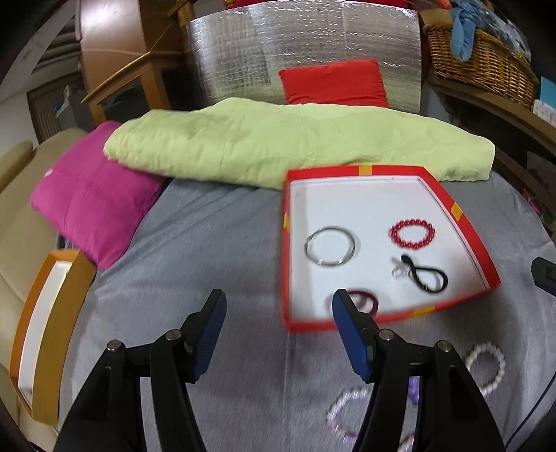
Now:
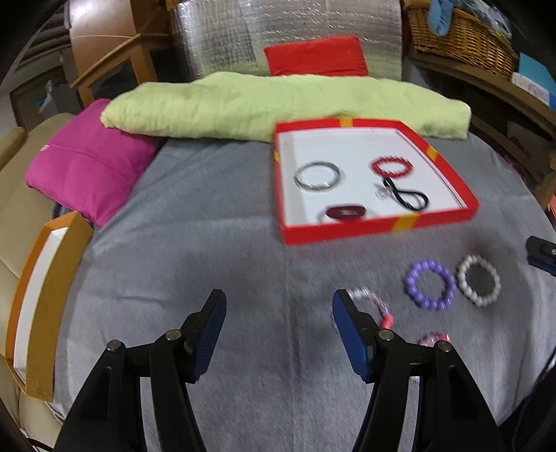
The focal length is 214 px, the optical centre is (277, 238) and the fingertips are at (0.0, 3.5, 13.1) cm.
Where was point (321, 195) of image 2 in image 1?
[332, 272]
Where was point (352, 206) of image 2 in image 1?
[365, 292]
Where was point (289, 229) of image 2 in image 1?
[293, 324]
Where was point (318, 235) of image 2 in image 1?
[324, 328]
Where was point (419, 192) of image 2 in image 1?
[439, 269]
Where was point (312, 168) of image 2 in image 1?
[324, 233]
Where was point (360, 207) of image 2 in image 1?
[373, 297]
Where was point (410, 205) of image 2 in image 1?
[428, 288]
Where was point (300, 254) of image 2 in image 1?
[302, 344]
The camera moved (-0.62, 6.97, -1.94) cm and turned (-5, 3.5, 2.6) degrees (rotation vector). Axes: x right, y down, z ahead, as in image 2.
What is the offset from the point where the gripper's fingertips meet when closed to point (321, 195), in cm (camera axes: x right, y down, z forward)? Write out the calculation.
In image 1: (332, 272)
Lens distortion: small
Without the rotation = (332, 272) rotated by (5, -3.5, -2.6) degrees = (319, 251)
Disparity in y = 251 - 195 = 56 px
Pixels from centre = 251 - 238 = 13 px
Depth = (focal length * move down - pixels from centre * move ahead) / disparity = (214 * 6.97 - 13 * (-1.94)) / 56 = (1491.58 - (-25.22)) / 56 = 1516.8 / 56 = 27.1 cm
Right of the camera: about 5.8 cm
Down from the camera: about -5.6 cm
From the fingertips = (right, down, depth) - fingertips = (5.8, -5.6, 27.1) - (0.0, 3.5, 13.1) = (5.8, -9.1, 14.0) cm
Would closing now pinch that exact spot? no
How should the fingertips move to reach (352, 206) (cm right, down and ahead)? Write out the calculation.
In image 1: (365, 292)
Lens distortion: too large to triangulate
Depth: about 22.3 cm
Right of the camera: about 8.3 cm
Down from the camera: about -3.6 cm
From the fingertips = (right, down, depth) - fingertips = (8.3, -3.6, 22.3) - (0.0, 3.5, 13.1) = (8.3, -7.1, 9.2) cm
Would closing now pinch that exact spot? no
